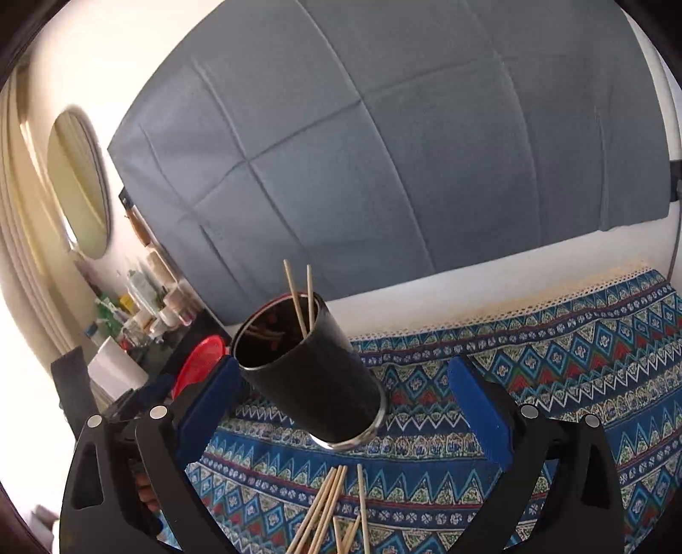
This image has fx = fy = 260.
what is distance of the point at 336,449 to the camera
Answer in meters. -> about 0.268 m
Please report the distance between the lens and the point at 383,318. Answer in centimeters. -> about 43.2 cm
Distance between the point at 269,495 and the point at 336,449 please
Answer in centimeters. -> about 11.3 cm
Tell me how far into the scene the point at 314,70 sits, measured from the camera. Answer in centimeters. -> about 27.6 cm
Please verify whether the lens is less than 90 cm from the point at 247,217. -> yes
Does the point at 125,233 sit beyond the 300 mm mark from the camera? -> yes
